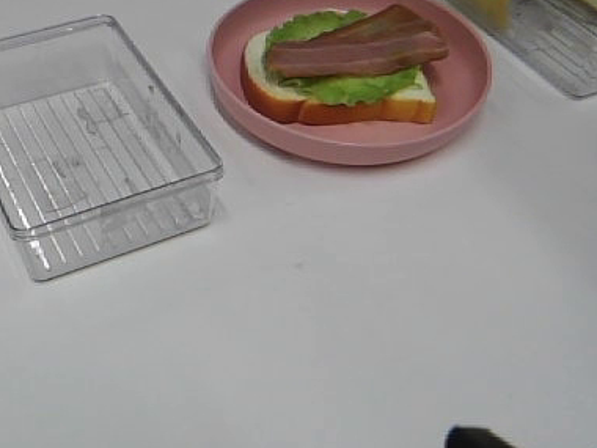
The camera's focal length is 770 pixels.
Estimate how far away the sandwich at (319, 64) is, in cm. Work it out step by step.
Physical size ~ 13.6 cm
Opposite edges: (240, 66), (426, 63)
Size in the image = sqrt((426 - 240)**2 + (66 - 63)**2) = 186 px
Distance from the camera = focal length * physical size / size in the image = 770 * 13.6 / 186 = 56.3 cm
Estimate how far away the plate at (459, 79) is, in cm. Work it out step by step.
Physical size ~ 20.3 cm
Opposite edges: (211, 72), (490, 72)
Size in the image = 490 - 211 = 279 px
Distance from the camera = focal length * physical size / size in the image = 770 * 20.3 / 279 = 56.0 cm
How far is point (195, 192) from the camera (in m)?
0.476
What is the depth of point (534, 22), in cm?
60.5
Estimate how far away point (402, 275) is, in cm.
47.8
